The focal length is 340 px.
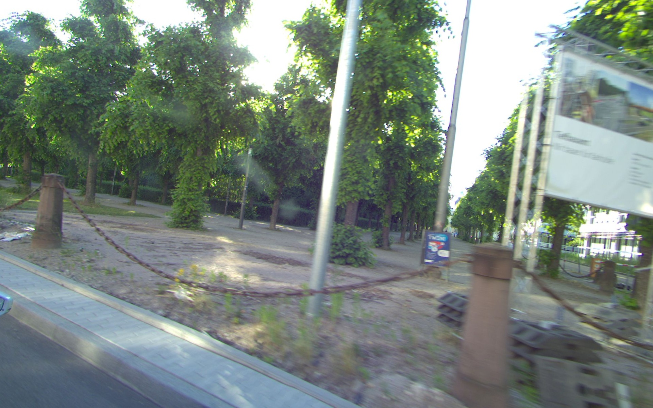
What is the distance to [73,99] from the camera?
1412 centimetres

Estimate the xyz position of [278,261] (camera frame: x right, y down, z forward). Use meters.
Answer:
(-1.18, 1.12, 8.07)

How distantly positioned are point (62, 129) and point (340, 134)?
16.3m

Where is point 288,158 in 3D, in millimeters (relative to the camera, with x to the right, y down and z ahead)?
(-2189, -2877, 18526)

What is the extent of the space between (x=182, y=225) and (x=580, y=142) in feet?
40.6

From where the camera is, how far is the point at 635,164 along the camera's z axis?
13.0 ft

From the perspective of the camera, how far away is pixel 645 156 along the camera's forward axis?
399cm

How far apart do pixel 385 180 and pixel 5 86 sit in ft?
66.8

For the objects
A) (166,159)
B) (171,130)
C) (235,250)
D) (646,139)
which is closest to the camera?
(646,139)

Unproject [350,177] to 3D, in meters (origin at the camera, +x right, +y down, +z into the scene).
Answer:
(0.65, -1.00, 9.70)

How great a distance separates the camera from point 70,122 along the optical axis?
48.5 ft

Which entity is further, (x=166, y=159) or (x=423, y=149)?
(x=166, y=159)

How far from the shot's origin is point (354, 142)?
994cm

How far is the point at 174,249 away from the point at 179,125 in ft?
19.6

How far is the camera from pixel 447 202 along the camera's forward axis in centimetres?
900

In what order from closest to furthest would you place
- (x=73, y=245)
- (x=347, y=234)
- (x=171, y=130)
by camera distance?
(x=73, y=245) → (x=347, y=234) → (x=171, y=130)

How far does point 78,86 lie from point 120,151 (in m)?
2.98

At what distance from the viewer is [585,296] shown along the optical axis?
965 cm

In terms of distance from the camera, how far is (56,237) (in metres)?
5.55

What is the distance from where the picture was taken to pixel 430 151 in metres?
14.4

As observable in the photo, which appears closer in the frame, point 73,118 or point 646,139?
point 646,139

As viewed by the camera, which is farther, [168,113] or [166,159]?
[166,159]

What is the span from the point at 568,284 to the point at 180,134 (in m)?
15.4
